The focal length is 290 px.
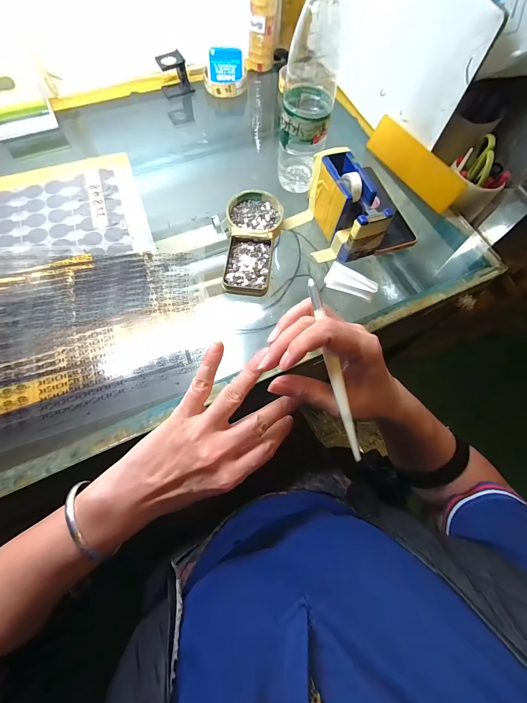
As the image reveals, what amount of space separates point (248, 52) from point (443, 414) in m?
1.149

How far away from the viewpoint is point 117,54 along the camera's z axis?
0.548 m

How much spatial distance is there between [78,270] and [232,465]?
0.348 meters

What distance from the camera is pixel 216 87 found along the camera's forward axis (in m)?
0.552

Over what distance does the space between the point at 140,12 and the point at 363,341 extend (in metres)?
0.751

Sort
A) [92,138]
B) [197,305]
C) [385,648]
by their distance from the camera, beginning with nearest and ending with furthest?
1. [385,648]
2. [197,305]
3. [92,138]

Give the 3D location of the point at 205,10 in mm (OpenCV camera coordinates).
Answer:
(-110, -642, 548)

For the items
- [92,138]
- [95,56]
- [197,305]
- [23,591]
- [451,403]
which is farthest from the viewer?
[451,403]

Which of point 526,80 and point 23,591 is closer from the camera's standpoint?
point 23,591

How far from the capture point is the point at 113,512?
0.681ft

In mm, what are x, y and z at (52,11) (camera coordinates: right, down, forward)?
(-359, -578, 494)

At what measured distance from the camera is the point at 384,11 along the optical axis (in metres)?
0.455

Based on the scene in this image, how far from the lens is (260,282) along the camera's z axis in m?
0.390

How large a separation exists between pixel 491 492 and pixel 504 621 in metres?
0.144

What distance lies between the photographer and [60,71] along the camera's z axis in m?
0.522

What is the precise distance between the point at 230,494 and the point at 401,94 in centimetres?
72.7

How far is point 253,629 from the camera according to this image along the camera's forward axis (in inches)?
7.46

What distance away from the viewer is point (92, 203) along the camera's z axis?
17.40 inches

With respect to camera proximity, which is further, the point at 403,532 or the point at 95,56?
the point at 95,56

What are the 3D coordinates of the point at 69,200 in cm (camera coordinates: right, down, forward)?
(-29.6, -23.0, 44.2)

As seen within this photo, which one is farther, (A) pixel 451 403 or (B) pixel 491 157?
(A) pixel 451 403

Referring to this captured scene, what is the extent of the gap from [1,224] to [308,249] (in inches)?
20.63

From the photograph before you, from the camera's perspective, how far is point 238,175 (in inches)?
28.64
